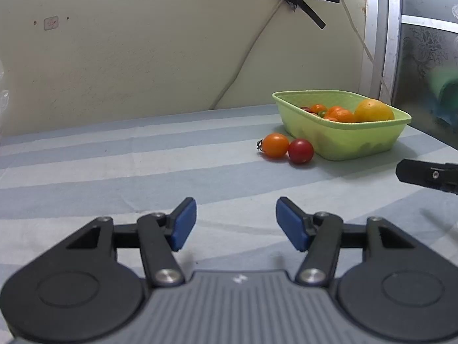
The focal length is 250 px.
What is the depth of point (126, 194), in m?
0.21
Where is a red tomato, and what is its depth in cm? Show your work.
Location: (300, 151)
Edge pixels: (287, 152), (314, 152)
Size in pixels = 314 − 287 = 27 px
Actual size ≈ 3.0 cm
Distance = focal length × actual size / size in pixels = 250 × 3.0 / 27 = 27.8 cm
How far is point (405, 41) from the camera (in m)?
0.49
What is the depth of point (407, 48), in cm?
48.8
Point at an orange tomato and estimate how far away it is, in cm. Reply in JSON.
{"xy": [275, 145], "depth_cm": 27.8}
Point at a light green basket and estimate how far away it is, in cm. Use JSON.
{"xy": [385, 133], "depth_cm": 27.2}
